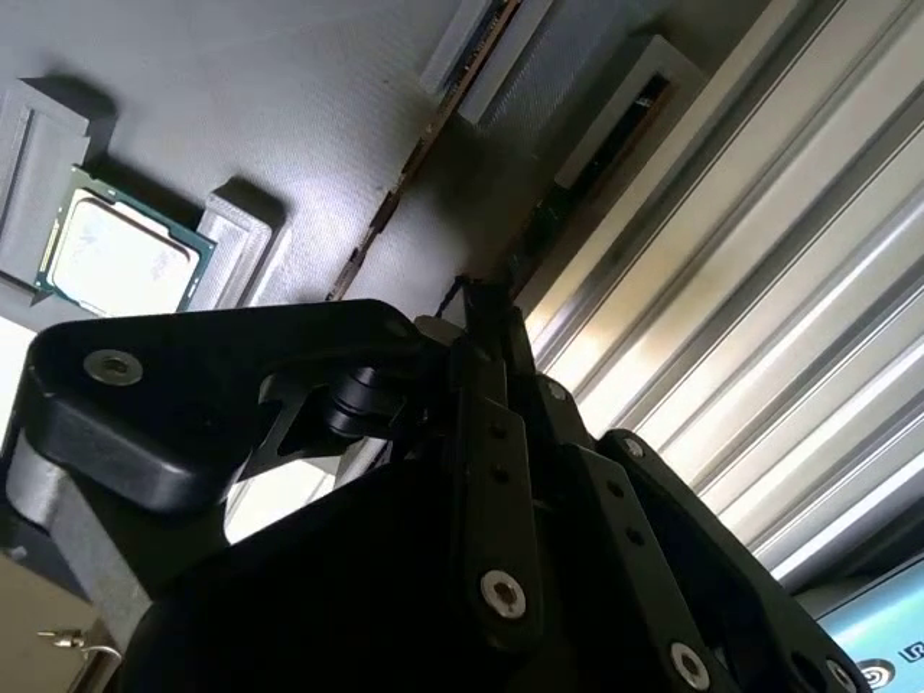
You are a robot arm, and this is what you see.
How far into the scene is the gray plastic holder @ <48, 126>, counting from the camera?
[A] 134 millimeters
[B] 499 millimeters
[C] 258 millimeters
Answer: A
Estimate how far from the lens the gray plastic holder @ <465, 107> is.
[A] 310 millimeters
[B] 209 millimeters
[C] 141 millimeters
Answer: C
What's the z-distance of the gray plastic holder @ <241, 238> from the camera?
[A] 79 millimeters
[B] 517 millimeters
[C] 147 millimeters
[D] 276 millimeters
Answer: C
